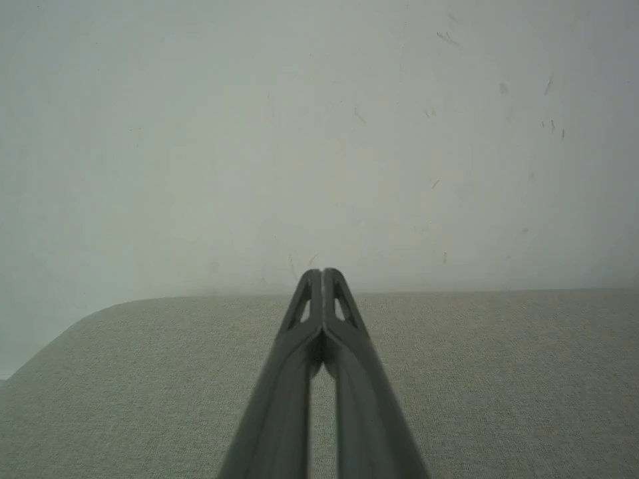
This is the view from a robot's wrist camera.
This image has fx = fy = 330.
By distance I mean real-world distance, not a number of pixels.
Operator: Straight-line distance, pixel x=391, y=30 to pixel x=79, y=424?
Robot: ~21.4 inches
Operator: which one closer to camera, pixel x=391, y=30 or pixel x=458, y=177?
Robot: Pixel x=391, y=30
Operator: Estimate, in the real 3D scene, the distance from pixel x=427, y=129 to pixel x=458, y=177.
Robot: ~3.6 inches
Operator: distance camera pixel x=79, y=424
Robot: ~11.6 inches
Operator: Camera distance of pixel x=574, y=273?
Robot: ~22.2 inches
